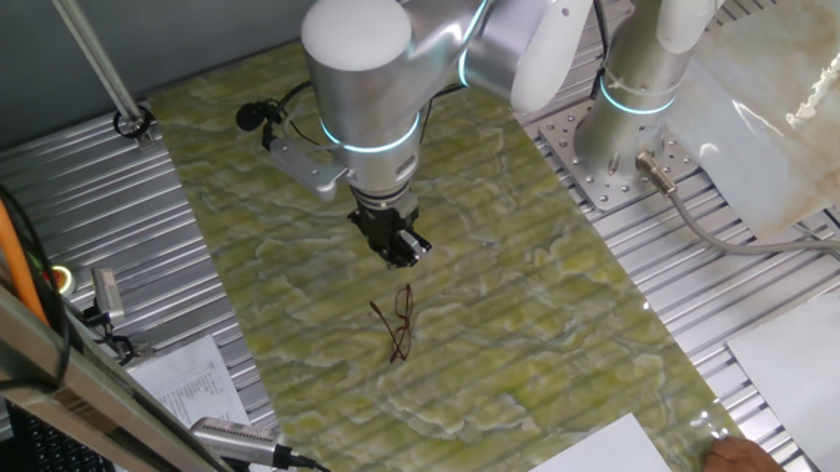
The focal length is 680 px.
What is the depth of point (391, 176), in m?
0.730
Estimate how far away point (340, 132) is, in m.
0.668
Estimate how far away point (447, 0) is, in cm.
62.9
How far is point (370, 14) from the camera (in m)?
0.557
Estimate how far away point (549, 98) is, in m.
0.678
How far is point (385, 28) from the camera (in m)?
0.566
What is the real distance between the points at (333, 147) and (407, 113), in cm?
9.3
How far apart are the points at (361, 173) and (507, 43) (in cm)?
20.5
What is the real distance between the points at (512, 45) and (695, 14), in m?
0.413
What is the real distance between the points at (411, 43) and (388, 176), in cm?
16.4
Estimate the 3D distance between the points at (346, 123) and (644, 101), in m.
0.582
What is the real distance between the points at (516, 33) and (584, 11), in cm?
7.2
